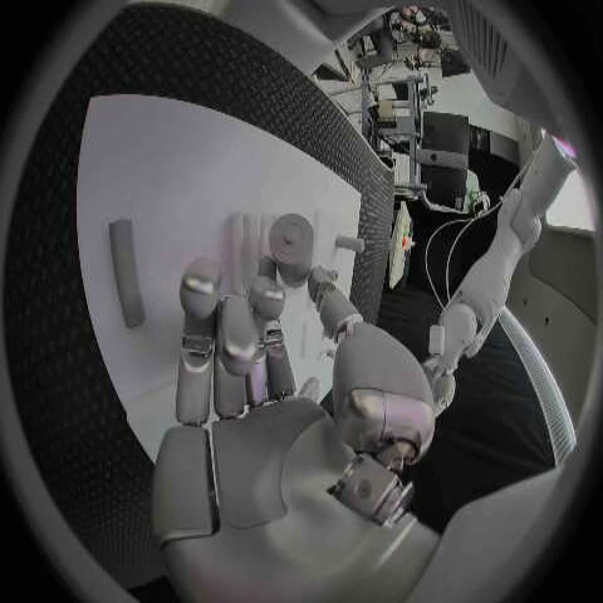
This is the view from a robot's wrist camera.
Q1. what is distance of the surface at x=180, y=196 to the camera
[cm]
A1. 8.8

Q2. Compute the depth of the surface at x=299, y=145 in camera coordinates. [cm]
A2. 15.8

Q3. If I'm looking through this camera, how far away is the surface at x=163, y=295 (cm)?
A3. 9.6

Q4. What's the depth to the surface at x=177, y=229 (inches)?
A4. 3.7

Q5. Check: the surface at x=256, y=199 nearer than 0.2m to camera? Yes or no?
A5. Yes

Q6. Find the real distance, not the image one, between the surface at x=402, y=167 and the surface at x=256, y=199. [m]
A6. 2.155

